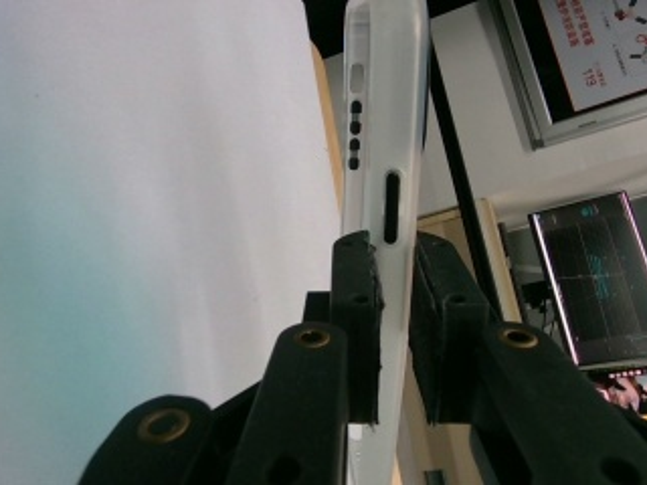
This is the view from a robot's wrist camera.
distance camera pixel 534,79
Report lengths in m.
Roughly 1.320m from the viewpoint.
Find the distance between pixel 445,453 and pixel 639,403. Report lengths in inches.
Roughly 28.7in.
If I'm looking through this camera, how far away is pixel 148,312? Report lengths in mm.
207mm.
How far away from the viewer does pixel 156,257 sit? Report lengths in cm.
Depth: 22.1cm.
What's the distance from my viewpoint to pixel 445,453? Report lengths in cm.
134.6cm from the camera.
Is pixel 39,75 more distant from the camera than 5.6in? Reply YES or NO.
YES
